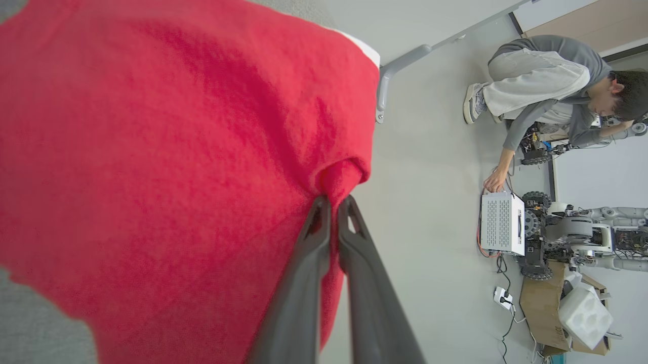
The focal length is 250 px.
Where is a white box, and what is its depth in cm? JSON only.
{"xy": [501, 222], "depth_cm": 138.3}
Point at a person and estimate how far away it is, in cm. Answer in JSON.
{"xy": [547, 86], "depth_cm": 124.2}
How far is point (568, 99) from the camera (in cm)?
140.9
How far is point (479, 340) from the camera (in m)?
1.38
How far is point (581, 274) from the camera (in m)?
1.98
